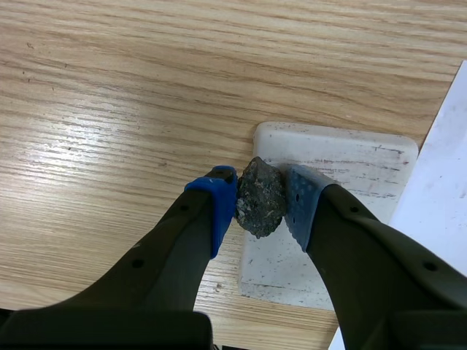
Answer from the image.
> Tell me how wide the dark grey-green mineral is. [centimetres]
2.6
